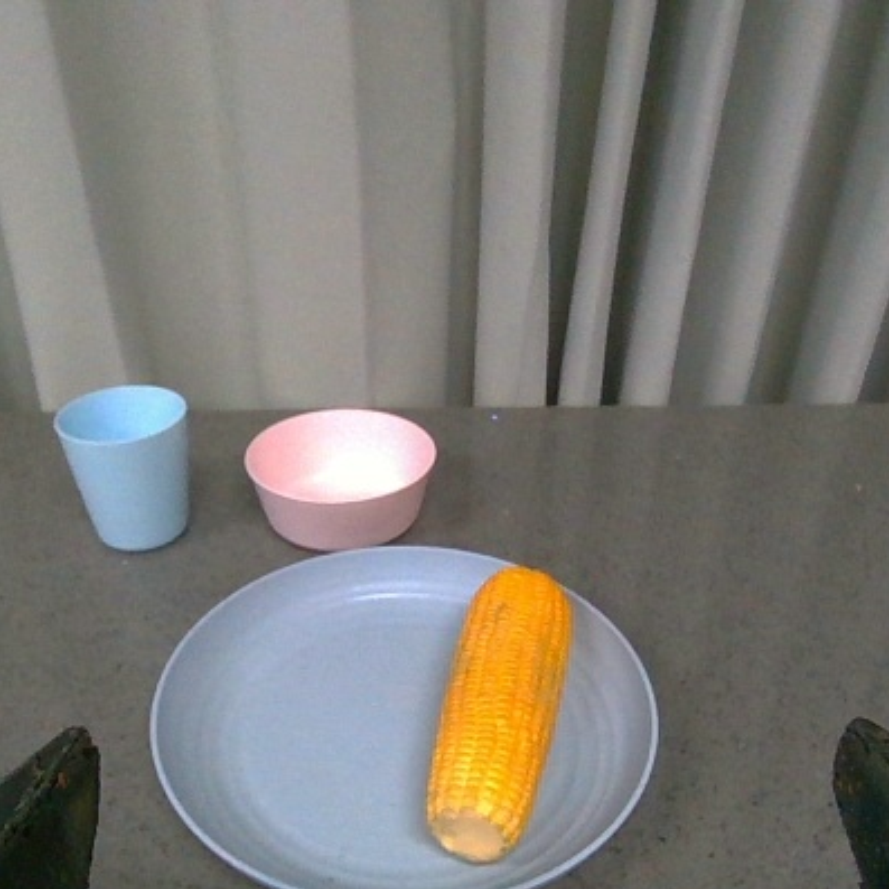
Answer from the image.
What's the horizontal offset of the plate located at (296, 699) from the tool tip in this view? left by 5.4cm
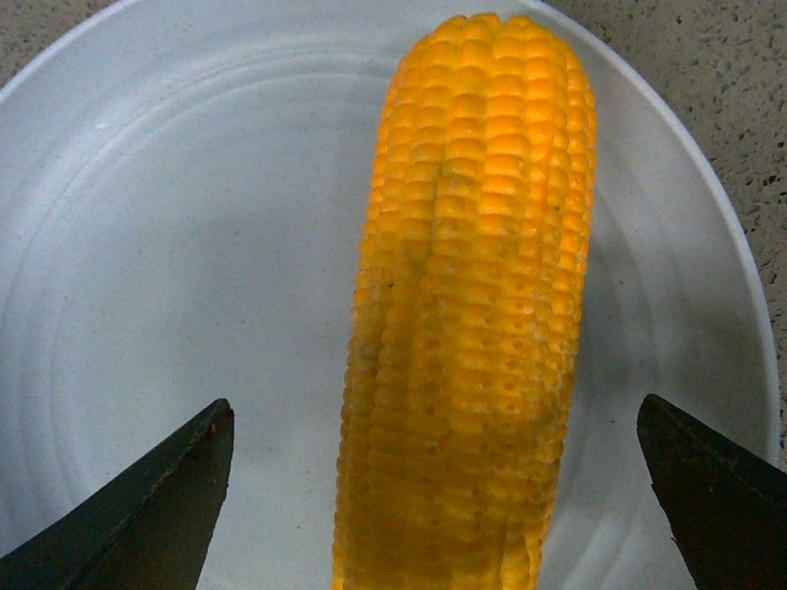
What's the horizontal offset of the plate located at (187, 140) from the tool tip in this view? left by 7.2cm
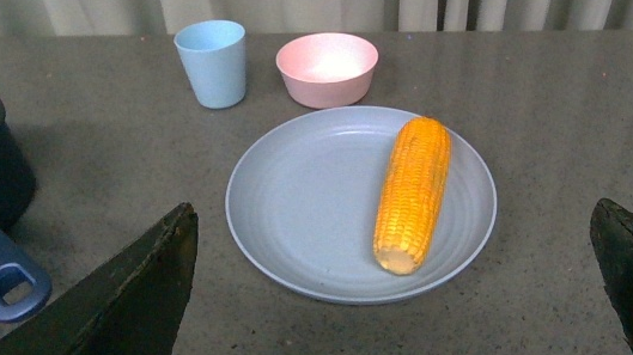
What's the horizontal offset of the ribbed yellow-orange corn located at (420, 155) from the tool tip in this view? right by 4.7cm
